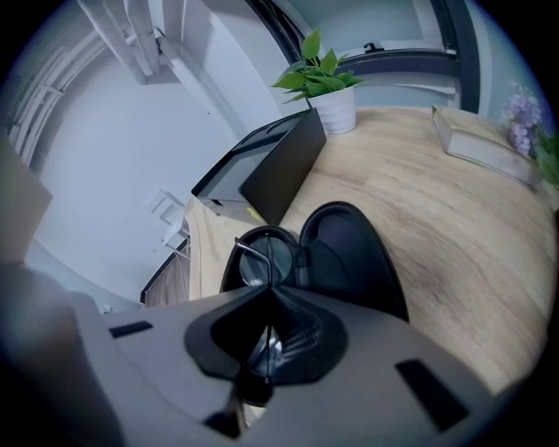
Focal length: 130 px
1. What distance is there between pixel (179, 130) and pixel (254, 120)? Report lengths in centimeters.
97.8 centimeters
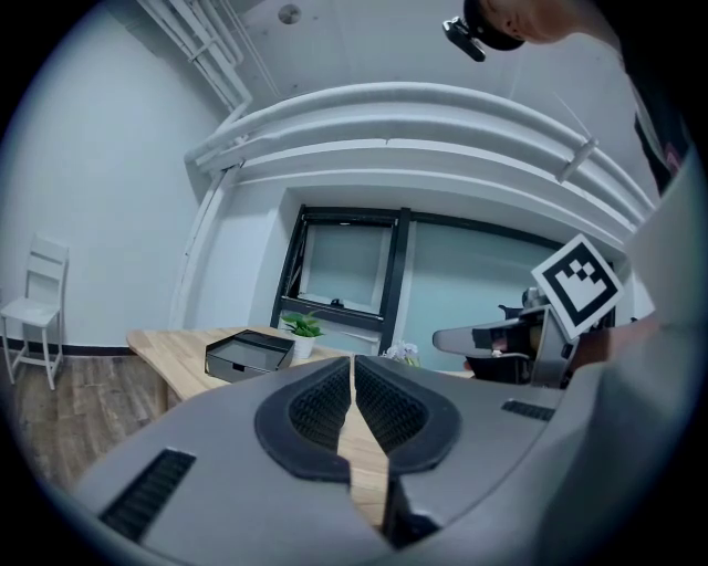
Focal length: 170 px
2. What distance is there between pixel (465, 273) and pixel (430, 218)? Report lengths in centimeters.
50.6 centimeters
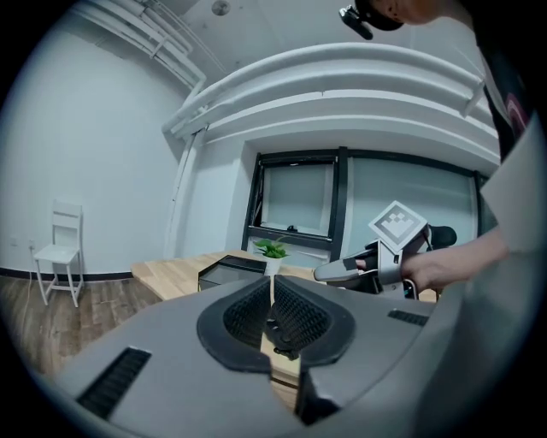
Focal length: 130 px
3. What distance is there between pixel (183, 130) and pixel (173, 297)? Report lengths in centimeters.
187.1 centimeters
